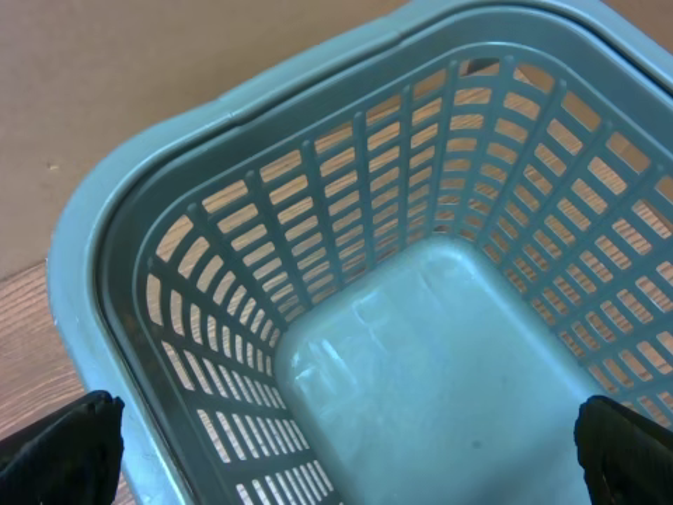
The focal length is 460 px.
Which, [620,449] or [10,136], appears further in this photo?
[10,136]

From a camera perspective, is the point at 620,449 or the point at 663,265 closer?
the point at 620,449

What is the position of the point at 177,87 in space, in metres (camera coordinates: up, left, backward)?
(0.143, 0.137, -0.400)

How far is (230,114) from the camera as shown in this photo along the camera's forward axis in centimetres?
20.8

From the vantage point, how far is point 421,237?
1.482ft

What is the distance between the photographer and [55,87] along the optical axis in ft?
1.16

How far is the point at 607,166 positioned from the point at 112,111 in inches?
15.07

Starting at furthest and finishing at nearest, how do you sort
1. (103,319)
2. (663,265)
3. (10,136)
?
1. (10,136)
2. (663,265)
3. (103,319)

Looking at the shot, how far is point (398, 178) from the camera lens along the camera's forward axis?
332mm

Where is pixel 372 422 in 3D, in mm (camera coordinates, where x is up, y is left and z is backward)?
(-151, -32, -403)

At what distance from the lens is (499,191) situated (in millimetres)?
367

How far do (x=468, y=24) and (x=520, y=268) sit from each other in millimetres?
241

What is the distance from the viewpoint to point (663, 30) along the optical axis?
475 mm

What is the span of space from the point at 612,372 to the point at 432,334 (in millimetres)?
155

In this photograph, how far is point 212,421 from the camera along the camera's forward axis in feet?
0.77

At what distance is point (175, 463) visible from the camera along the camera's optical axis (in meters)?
0.17

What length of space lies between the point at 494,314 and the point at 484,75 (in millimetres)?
244
